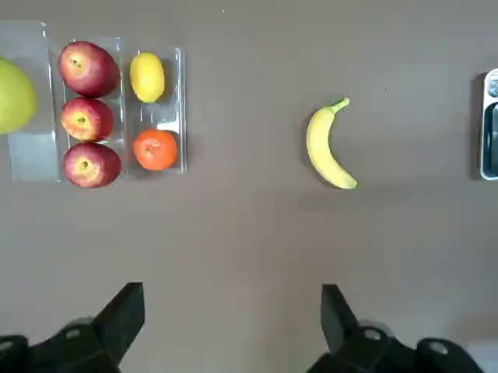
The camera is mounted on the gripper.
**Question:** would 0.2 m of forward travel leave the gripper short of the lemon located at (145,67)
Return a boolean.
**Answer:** True

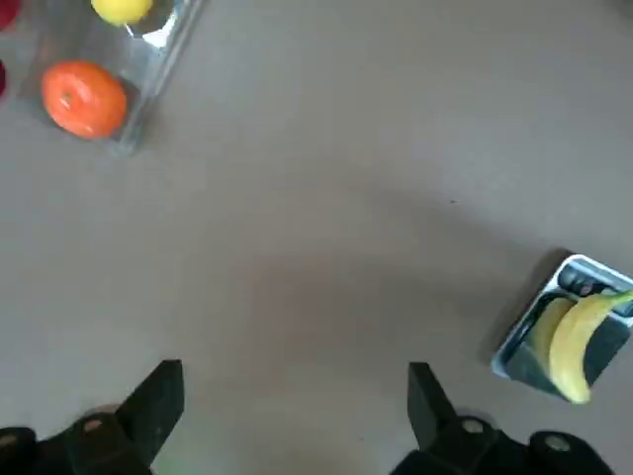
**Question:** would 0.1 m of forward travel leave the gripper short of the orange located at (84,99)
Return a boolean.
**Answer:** True

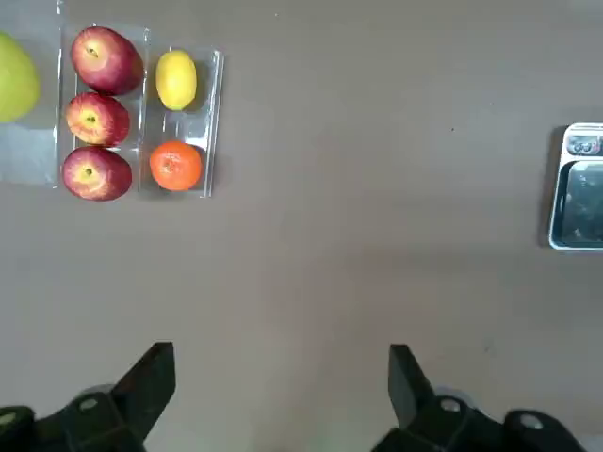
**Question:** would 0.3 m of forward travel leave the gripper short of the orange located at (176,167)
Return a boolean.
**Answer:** True

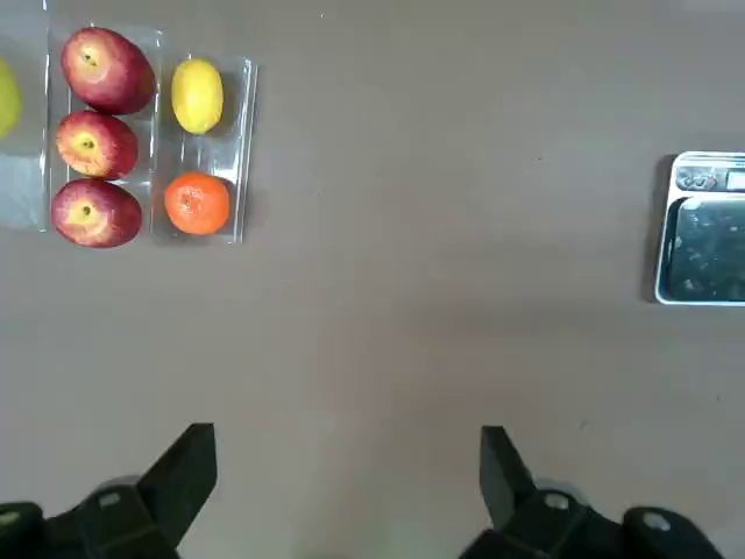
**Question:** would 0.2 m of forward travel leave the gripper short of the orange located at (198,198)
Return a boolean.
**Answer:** True

